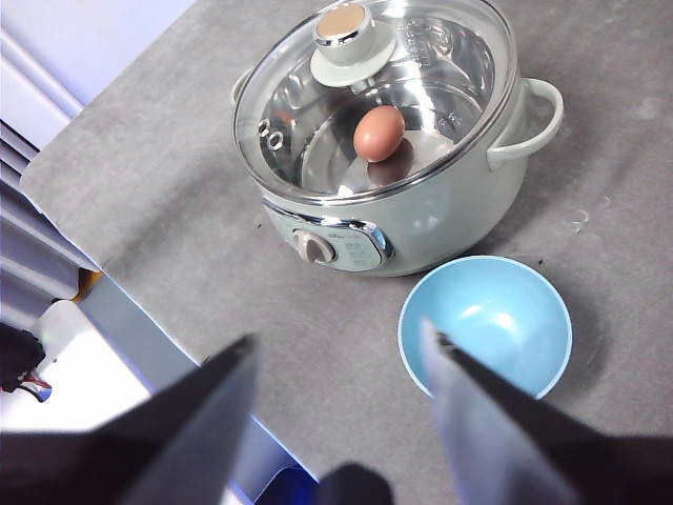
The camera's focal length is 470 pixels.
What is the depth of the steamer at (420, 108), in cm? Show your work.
Actual size ≈ 22.5 cm
Edges: (270, 218), (515, 40)
Apparent size = √((515 - 270)² + (218 - 40)²) = 303 px
Distance from the camera = focal length · actual size / apparent size = 470 · 22.5 / 303 = 34.9 cm
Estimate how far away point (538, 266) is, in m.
0.405
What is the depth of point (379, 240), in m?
0.346
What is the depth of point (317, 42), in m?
0.349
